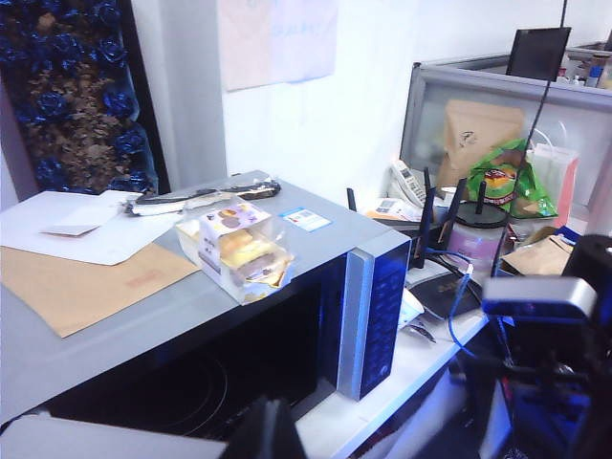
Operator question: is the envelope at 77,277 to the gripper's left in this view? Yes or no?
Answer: Yes.
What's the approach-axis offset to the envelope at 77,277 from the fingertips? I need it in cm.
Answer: Something like 29.2 cm.
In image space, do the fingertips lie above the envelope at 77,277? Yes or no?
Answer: No.
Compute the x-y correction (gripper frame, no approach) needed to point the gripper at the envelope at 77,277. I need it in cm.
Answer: It's 22.9 cm to the left and 17.3 cm down.
